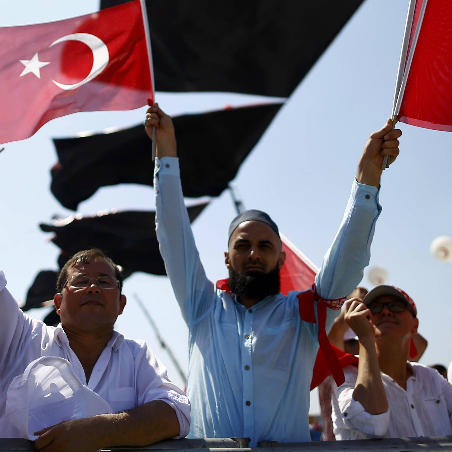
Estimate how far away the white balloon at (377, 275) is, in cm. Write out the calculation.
Edges: (367, 275), (387, 275)
Actual size ≈ 26.6 cm
Apparent size = 387 − 367 = 20 px
Focal length ≈ 620 px
Depth = focal length × actual size ÷ apparent size = 620 × 26.6 ÷ 20 = 824.6 cm
